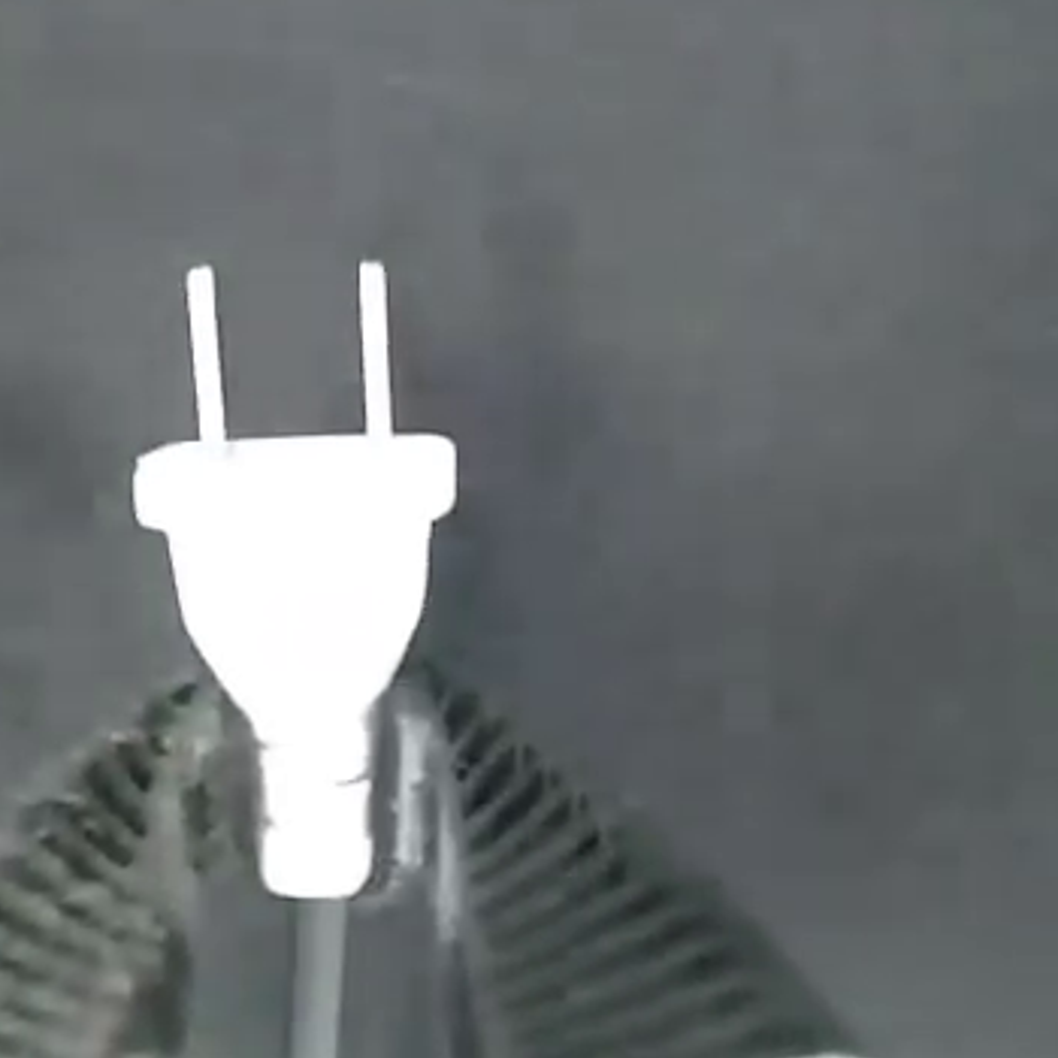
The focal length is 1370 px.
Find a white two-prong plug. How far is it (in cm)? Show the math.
Pixel: (300, 536)
Endpoints: (169, 544), (423, 600)
Size in pixels = sqrt((423 - 169)^2 + (600 - 544)^2) = 260 px
Physical size ≈ 2.2 cm
Depth = focal length * physical size / size in pixels = 1370 * 2.2 / 260 = 11.6 cm
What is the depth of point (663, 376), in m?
0.14
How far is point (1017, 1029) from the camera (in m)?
0.16
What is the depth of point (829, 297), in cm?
14.0
